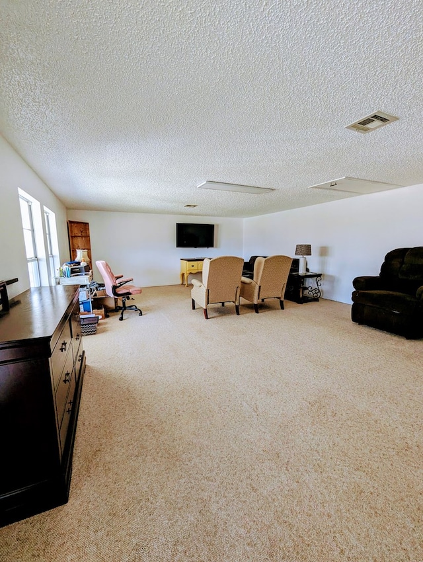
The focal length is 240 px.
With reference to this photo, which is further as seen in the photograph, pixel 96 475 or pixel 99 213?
pixel 99 213

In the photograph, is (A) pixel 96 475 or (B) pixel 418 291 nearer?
(A) pixel 96 475

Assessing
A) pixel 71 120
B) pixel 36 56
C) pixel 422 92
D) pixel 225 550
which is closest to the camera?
pixel 225 550

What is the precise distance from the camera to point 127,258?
6.66 meters

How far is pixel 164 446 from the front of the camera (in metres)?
1.51

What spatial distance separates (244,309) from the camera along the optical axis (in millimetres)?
4684

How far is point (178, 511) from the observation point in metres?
1.14

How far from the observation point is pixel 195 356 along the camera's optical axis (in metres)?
2.72

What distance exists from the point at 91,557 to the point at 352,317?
13.3ft

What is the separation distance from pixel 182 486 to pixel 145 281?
6088 mm

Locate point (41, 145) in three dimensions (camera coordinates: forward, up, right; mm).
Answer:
(2207, 1268, -1583)

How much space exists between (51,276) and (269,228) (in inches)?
219

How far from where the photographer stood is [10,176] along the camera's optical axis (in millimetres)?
2170

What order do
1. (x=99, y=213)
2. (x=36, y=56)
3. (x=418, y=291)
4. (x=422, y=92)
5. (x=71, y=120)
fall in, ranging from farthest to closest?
1. (x=99, y=213)
2. (x=418, y=291)
3. (x=71, y=120)
4. (x=422, y=92)
5. (x=36, y=56)

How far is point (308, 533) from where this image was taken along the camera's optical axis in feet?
3.43

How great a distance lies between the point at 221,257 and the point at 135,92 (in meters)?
2.55

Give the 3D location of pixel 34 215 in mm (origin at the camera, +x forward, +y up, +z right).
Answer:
(3156, 869, -2369)

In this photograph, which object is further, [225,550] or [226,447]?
[226,447]

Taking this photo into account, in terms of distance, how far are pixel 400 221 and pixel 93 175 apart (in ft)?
16.2

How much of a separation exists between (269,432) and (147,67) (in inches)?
91.5

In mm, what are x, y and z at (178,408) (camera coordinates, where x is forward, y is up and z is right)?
(1870, -1006, -259)

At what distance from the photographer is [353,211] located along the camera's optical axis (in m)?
4.78

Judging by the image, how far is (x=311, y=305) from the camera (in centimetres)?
495
